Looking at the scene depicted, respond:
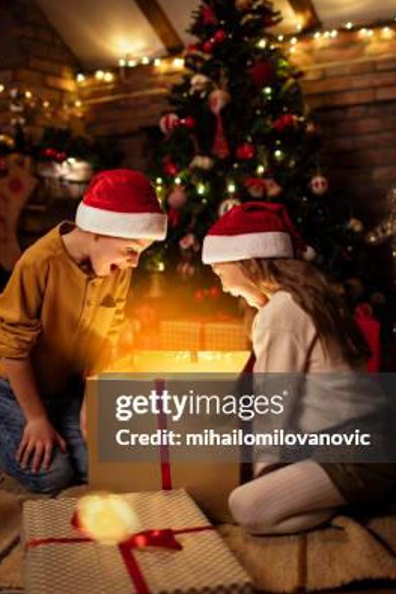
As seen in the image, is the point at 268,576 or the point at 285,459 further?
the point at 285,459

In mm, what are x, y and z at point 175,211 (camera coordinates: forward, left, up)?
(4171, 118, 445)

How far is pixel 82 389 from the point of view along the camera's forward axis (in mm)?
2366

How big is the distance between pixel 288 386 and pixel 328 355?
0.12 meters

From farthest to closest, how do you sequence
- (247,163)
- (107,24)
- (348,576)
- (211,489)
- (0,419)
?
(107,24)
(247,163)
(0,419)
(211,489)
(348,576)

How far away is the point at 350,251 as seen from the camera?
433 cm

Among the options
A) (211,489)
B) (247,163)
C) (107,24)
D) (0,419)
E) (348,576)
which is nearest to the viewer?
(348,576)

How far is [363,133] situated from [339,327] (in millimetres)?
3147

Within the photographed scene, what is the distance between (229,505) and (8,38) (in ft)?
13.9

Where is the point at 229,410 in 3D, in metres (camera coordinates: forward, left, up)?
(1.84, -0.07, -0.26)

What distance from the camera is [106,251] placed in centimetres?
205

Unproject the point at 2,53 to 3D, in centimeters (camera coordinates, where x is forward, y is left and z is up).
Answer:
(528, 131, 163)

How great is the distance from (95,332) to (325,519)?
789mm

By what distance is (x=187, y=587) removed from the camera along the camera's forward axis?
4.57 feet

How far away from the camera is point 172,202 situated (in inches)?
163

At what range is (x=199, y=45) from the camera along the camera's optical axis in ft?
14.2

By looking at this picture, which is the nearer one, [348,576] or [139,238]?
[348,576]

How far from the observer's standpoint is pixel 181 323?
406 cm

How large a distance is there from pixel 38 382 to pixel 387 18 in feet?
11.1

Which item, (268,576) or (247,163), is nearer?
(268,576)

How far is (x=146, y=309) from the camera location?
13.8 feet

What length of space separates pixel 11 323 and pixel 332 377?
0.81 meters

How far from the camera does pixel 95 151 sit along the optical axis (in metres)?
5.18
